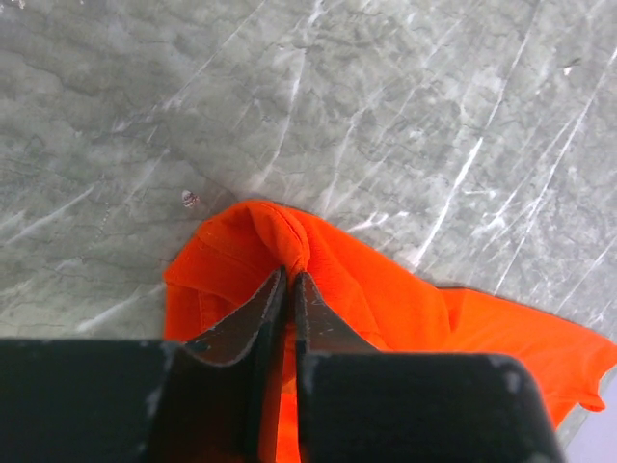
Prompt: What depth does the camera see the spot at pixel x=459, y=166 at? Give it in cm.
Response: Estimated at 22.3 cm.

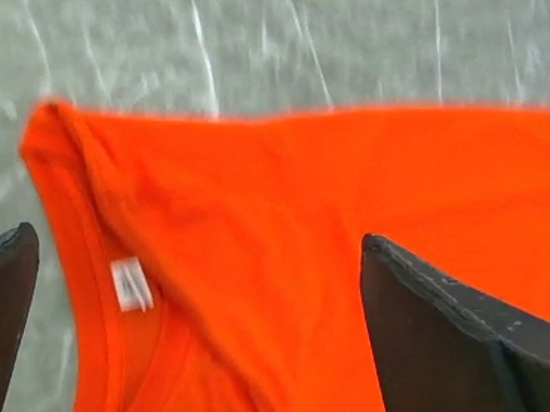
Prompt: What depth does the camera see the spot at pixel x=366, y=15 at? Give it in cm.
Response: Estimated at 55.2 cm.

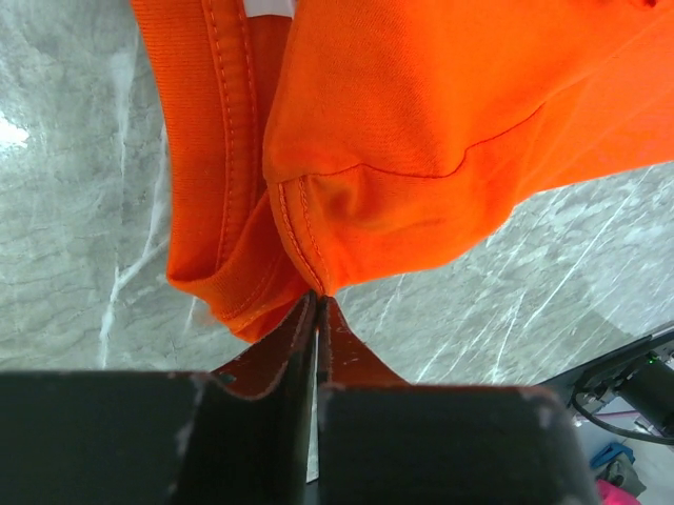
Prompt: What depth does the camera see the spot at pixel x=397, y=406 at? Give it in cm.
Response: Estimated at 3.2 cm.

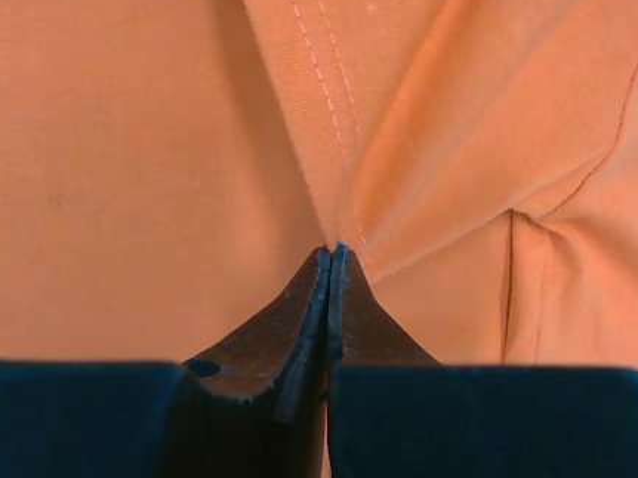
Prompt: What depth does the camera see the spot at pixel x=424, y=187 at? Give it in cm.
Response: Estimated at 17.1 cm.

